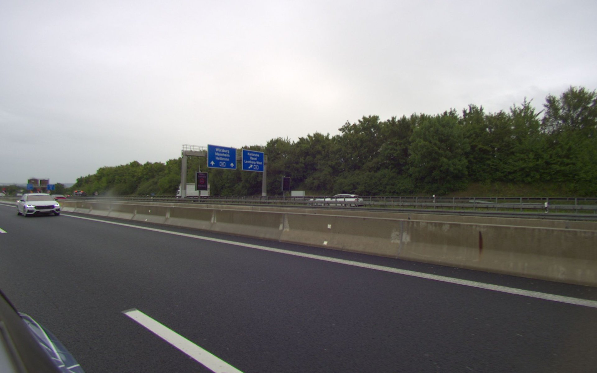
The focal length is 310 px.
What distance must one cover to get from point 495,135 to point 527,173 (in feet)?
19.3

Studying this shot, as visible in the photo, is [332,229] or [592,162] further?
[592,162]

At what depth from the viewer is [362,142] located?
51007 mm

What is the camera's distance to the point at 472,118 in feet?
137

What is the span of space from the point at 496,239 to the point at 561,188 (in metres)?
38.1

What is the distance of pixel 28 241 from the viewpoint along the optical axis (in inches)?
375

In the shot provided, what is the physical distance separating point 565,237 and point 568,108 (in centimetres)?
4123

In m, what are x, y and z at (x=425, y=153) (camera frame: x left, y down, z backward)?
(-16.24, -3.87, -38.34)

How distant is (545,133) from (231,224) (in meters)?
40.5

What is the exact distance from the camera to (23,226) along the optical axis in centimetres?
1445

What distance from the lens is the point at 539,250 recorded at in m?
5.09

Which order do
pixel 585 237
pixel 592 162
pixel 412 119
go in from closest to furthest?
pixel 585 237, pixel 592 162, pixel 412 119

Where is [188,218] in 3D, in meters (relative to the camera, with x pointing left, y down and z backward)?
(4.23, 1.30, -12.43)

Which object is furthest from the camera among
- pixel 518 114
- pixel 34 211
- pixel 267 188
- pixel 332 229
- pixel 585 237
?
pixel 267 188

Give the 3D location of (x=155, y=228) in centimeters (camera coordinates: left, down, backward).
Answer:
(580, 174, -1296)

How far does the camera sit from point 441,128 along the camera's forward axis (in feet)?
126

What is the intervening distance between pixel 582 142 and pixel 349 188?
27.6 m

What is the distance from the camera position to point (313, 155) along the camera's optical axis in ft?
191

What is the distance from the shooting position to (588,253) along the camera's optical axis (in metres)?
4.71

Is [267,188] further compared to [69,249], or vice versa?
[267,188]

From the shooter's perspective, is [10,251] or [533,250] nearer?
[533,250]

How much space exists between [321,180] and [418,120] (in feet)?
58.8

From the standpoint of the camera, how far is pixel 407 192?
144ft
